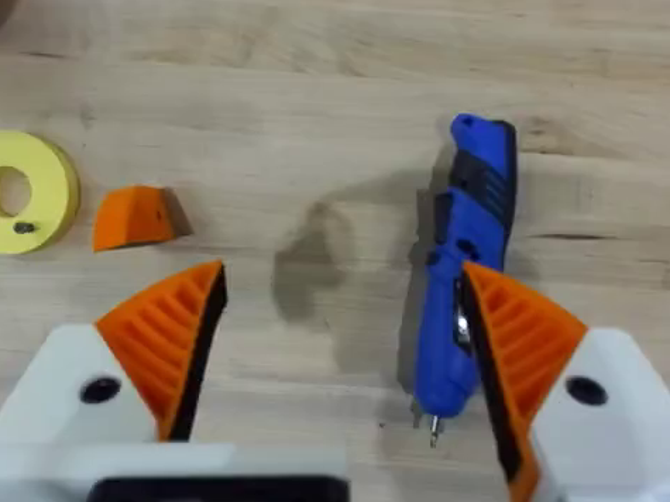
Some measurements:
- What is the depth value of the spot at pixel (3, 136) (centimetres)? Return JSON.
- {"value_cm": 36.0}
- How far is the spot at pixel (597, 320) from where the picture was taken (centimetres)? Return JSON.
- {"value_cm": 38.8}
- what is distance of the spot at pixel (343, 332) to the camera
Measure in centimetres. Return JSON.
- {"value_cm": 38.7}
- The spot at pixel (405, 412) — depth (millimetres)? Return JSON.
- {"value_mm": 392}
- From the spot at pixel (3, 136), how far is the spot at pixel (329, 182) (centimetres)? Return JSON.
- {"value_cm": 23.3}
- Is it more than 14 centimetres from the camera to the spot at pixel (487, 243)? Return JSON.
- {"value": true}
